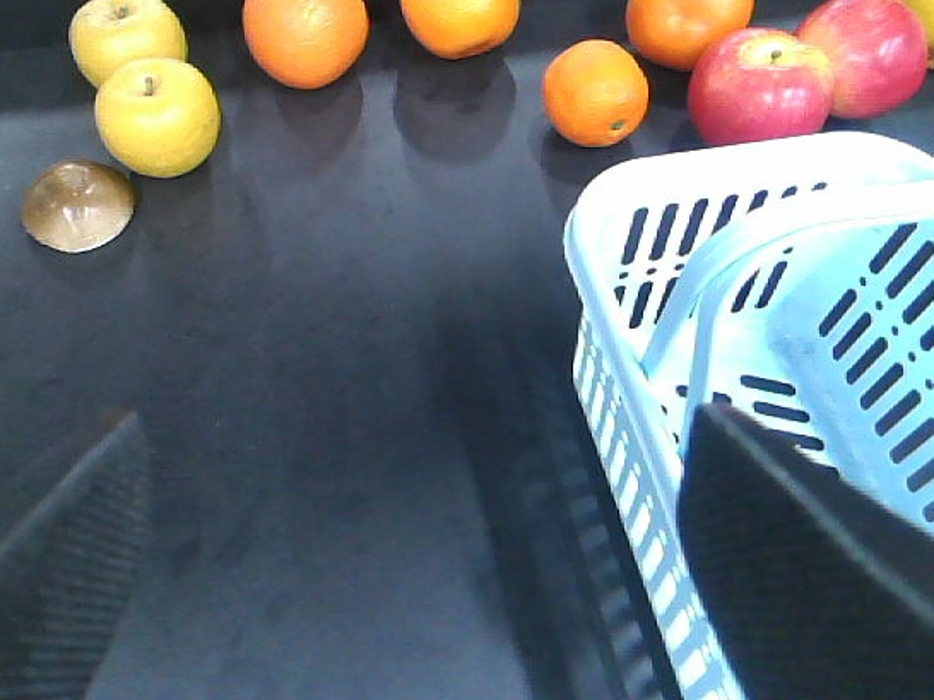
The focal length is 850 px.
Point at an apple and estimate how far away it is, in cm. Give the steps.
Location: (871, 36)
Edge pixels: (832, 66), (923, 26)
Span in the image = sqrt((923 - 832)^2 + (66 - 26)^2) = 99 px
Actual span: about 7.0 cm
Distance from the camera = focal length * actual span / span in the image = 850 * 7.0 / 99 = 60.1 cm
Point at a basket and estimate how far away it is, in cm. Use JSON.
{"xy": [794, 281], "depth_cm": 51.1}
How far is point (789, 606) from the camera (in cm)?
9.3
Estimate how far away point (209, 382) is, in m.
0.508
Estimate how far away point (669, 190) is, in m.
0.426
